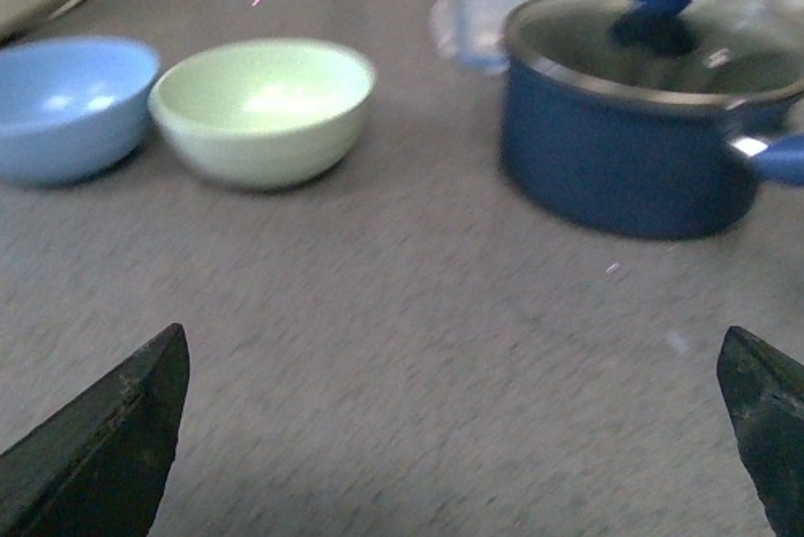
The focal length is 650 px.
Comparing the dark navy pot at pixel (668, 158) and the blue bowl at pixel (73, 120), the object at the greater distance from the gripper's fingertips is the blue bowl.
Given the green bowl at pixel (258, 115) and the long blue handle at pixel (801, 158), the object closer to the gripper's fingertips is the long blue handle.
